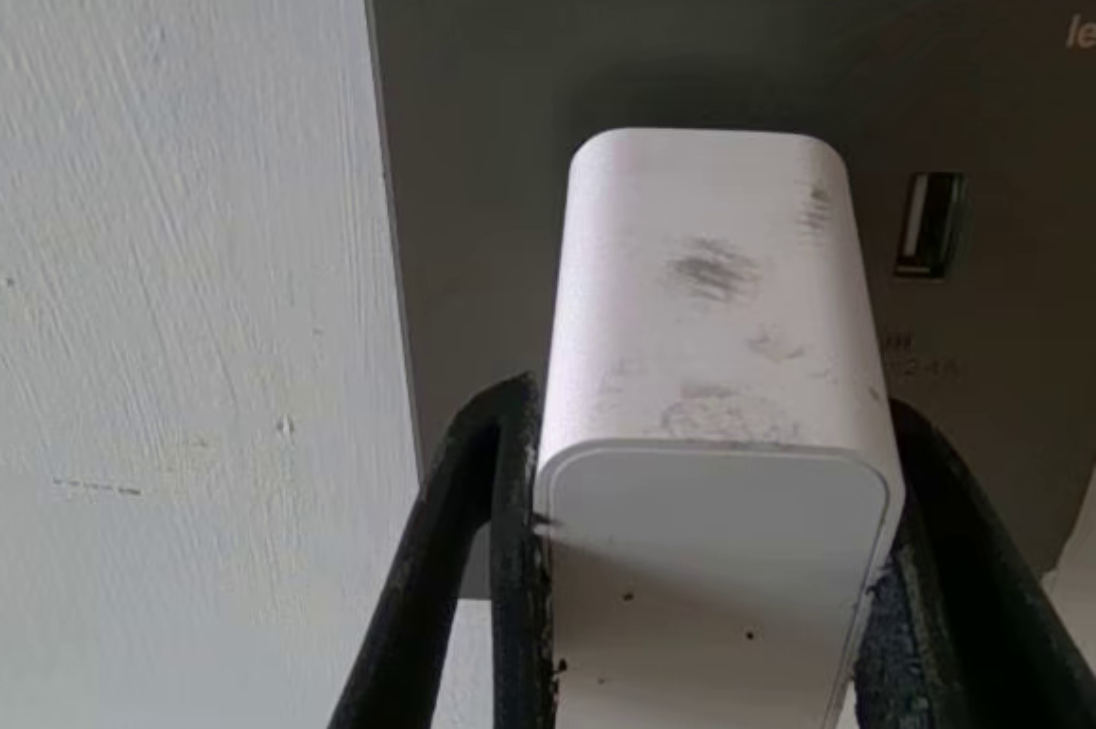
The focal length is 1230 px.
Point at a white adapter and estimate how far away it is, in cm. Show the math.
Position in the image: (720, 461)
Endpoints: (538, 464), (900, 474)
Size in the image = √((900 − 538)² + (474 − 464)²) = 362 px
True size ≈ 3.0 cm
Depth = focal length × true size ÷ size in the image = 1230 × 3.0 ÷ 362 = 10.2 cm
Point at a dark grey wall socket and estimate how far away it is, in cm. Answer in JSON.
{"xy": [998, 74], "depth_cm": 12.5}
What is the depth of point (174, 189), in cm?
15.3
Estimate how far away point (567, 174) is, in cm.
13.6
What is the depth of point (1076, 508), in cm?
16.2
